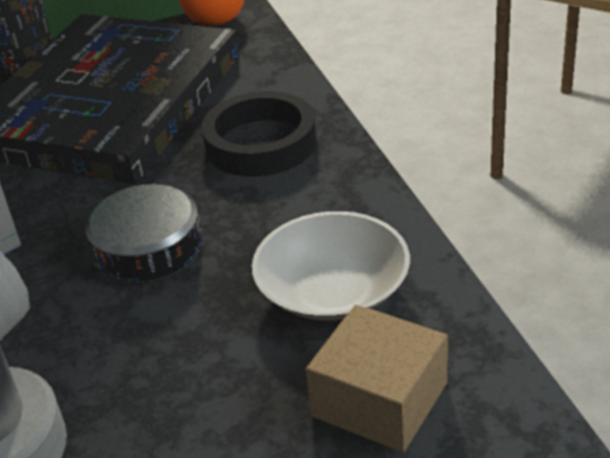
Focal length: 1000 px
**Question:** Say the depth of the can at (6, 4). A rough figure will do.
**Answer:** The camera is 0.96 m from the can at (6, 4).

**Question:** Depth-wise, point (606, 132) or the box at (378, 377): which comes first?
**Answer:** That would be the box at (378, 377).

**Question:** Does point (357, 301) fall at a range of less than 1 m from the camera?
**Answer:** Yes

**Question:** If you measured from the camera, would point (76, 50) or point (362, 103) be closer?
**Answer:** Looks like point (76, 50).

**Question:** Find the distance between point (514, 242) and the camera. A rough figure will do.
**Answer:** Looks like 1.96 m.

